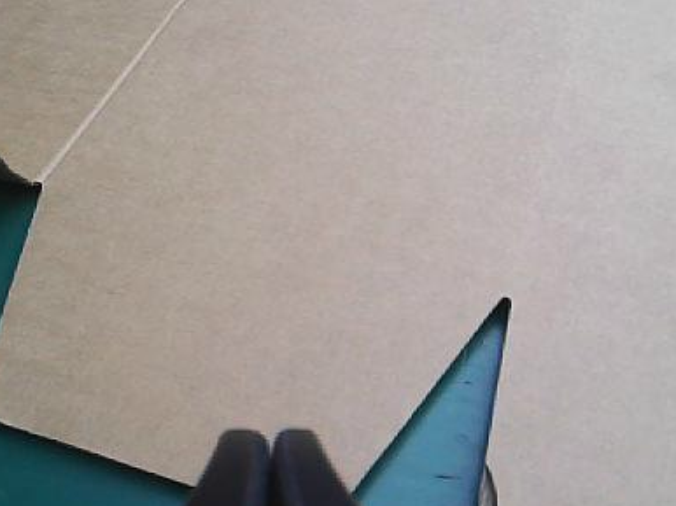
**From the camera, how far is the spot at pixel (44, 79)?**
35.1 cm.

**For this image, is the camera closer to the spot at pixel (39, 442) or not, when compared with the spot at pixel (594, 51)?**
Yes.

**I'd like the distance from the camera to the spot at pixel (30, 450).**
25.2 cm.

